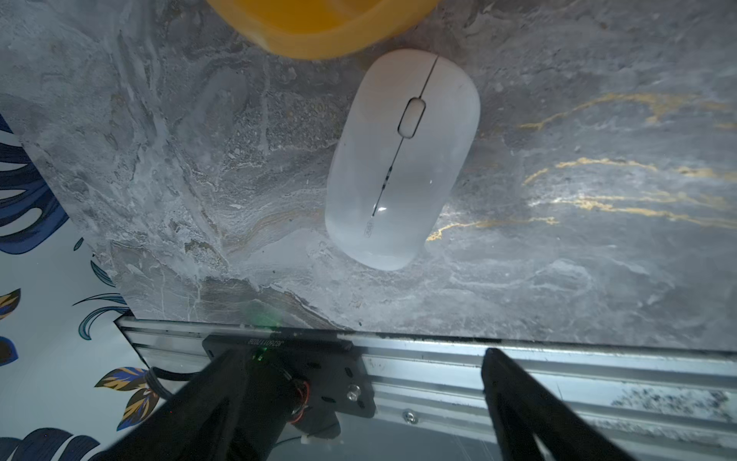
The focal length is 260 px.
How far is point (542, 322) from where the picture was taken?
15.1cm

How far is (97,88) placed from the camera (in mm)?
212

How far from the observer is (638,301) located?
0.128 meters

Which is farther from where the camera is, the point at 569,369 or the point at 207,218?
the point at 207,218

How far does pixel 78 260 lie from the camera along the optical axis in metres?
0.345

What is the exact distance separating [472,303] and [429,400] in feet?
0.331

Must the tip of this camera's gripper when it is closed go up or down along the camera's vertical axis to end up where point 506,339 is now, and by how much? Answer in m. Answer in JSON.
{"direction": "down", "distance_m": 0.021}

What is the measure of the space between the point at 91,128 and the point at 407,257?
305mm

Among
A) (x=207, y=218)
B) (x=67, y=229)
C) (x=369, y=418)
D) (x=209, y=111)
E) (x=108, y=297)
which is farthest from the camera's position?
(x=108, y=297)

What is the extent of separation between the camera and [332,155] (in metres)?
0.158

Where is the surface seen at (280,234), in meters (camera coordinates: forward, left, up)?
(0.199, 0.064, -0.010)

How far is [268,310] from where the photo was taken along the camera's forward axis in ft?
0.797

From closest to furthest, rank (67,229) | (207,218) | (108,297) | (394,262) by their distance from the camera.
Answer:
(394,262)
(207,218)
(67,229)
(108,297)

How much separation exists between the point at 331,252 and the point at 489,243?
10.4 centimetres

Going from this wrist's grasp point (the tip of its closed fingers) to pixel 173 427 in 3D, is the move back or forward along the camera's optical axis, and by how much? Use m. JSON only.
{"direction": "back", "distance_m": 0.032}

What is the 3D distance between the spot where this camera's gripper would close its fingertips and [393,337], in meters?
0.112

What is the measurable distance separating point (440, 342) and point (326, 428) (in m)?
0.166

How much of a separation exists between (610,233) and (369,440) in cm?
27.0

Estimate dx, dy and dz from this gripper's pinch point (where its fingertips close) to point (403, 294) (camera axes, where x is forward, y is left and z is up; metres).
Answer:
(0.084, -0.027, 0.002)

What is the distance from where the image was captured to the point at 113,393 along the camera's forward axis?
36.7 centimetres

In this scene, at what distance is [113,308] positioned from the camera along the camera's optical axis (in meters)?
0.375

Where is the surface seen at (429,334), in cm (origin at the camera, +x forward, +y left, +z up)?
(18.5, -4.7, -7.7)

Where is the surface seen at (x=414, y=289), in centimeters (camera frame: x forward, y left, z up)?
(17.4, -3.4, -4.4)

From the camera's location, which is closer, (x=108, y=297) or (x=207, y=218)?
(x=207, y=218)

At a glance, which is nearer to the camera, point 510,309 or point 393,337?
point 510,309

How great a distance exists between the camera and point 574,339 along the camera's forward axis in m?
0.148

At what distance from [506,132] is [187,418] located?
15.3 centimetres
